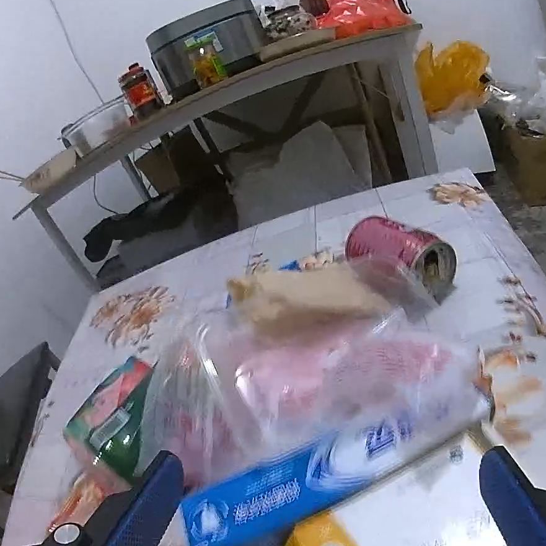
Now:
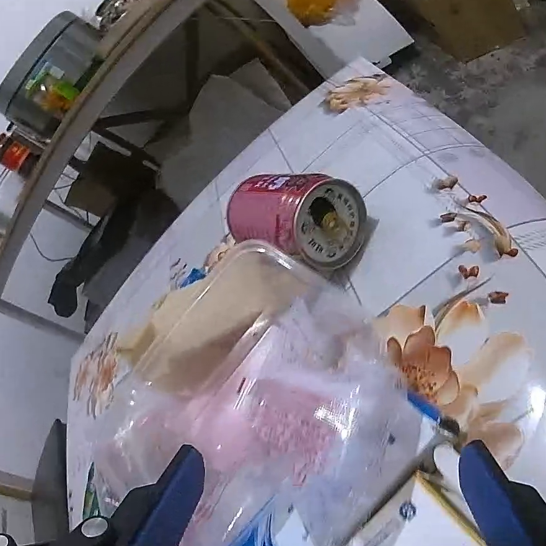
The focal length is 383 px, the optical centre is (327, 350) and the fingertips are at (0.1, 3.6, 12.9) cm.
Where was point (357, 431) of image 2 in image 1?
[432, 392]
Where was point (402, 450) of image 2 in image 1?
[460, 413]
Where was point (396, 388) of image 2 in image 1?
[467, 376]
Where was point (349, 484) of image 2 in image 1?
[417, 424]
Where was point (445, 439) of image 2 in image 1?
[488, 420]
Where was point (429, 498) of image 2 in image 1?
[473, 450]
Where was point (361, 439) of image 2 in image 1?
[434, 397]
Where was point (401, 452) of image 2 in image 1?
[460, 413]
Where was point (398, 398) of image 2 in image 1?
[467, 382]
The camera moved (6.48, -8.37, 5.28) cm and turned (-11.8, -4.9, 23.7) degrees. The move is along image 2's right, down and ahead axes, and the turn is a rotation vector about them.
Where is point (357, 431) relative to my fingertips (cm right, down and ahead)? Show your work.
Same point in image 1: (432, 392)
Lens distortion: small
Without the rotation = (432, 392) rotated by (11.8, 4.9, -23.7) degrees = (461, 261)
Shift in y = 261 - 431 = -170 px
Pixels from centre = 261 - 350 = -89 px
Depth = (focal length * move down - pixels from centre * move ahead) / shift = (383 * (-8.37) - (-89) * 5.28) / (-170) = (-3205.71 - (-469.92)) / (-170) = -2735.79 / (-170) = 16.1 cm
Right of the camera = (x - centre x) * depth / focal length = (357 - 327) * 16.1 / 383 = 1.3 cm
Down from the camera = (y - centre y) * depth / focal length = (431 - 350) * 16.1 / 383 = 3.4 cm
From the fingertips = (right, down, depth) - fingertips = (1.3, 3.4, 16.1) - (0.1, 3.6, 12.9) = (1.2, -0.2, 3.2) cm
Would closing now pinch that exact spot? no
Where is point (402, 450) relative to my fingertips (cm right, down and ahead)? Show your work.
Same point in image 1: (460, 413)
Lens distortion: small
Without the rotation = (460, 413) rotated by (11.8, 4.9, -23.7) degrees = (496, 269)
Shift in y = 269 - 450 = -181 px
Pixels from centre = 269 - 350 = -81 px
Depth = (focal length * move down - pixels from centre * move ahead) / shift = (383 * (-8.37) - (-81) * 5.28) / (-181) = (-3205.71 - (-427.68)) / (-181) = -2778.03 / (-181) = 15.3 cm
Right of the camera: about 3.2 cm
Down from the camera: about 4.2 cm
From the fingertips = (right, down, depth) - fingertips = (3.2, 4.2, 15.3) - (0.1, 3.6, 12.9) = (3.1, 0.6, 2.4) cm
Would closing now pinch that exact spot? no
